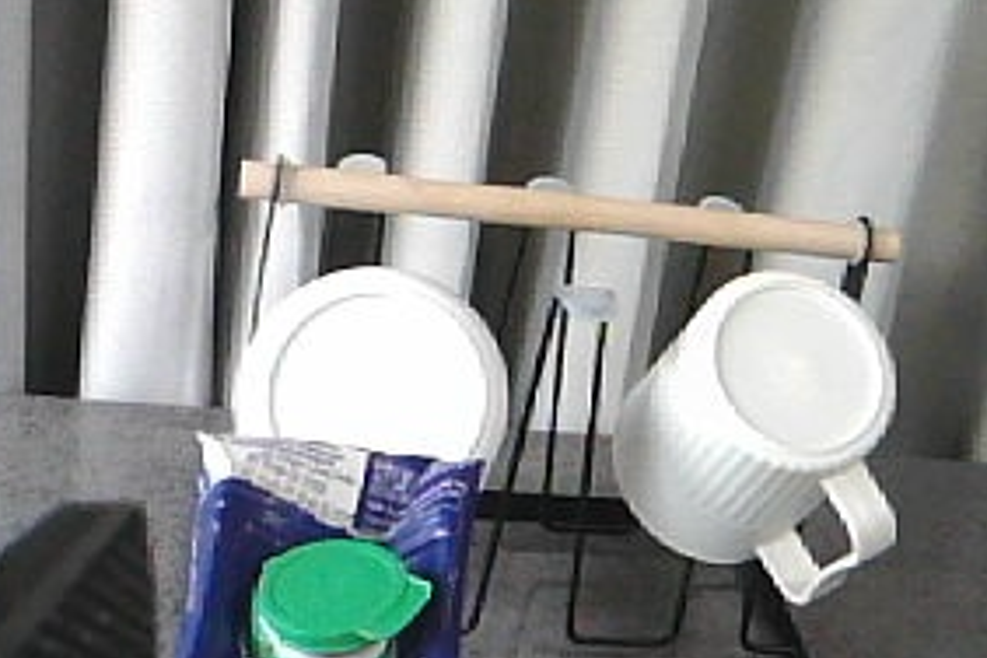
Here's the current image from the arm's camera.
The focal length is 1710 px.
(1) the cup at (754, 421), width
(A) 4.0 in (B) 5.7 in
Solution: (A) 4.0 in
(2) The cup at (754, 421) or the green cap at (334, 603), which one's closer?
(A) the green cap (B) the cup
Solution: (A) the green cap
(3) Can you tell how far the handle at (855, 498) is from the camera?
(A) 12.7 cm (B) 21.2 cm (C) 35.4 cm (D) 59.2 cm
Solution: (D) 59.2 cm
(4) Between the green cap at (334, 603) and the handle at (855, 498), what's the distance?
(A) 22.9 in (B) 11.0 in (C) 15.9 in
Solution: (B) 11.0 in
